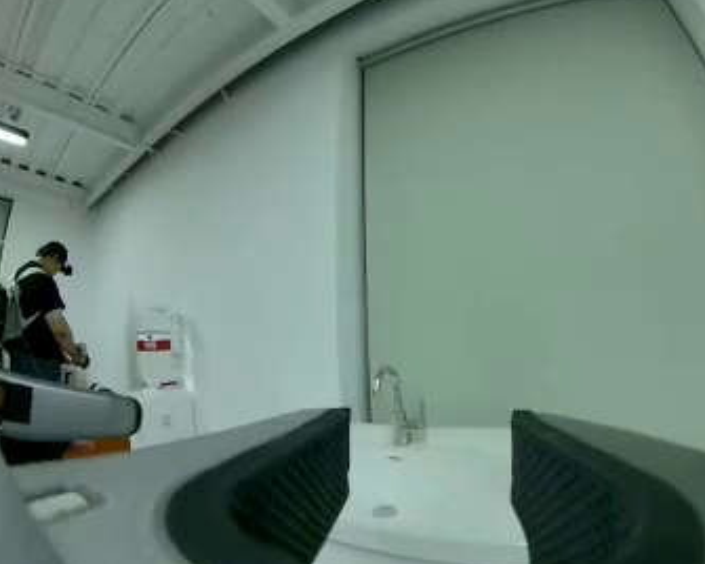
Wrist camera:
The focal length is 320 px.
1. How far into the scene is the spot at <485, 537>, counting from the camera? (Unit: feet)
1.4
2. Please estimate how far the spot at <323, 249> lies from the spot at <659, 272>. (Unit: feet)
4.0
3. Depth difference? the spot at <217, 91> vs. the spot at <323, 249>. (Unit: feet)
2.6
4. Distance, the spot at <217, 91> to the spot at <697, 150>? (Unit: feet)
9.0
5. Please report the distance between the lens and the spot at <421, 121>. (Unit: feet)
4.2
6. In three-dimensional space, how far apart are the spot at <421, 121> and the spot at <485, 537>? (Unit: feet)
4.6
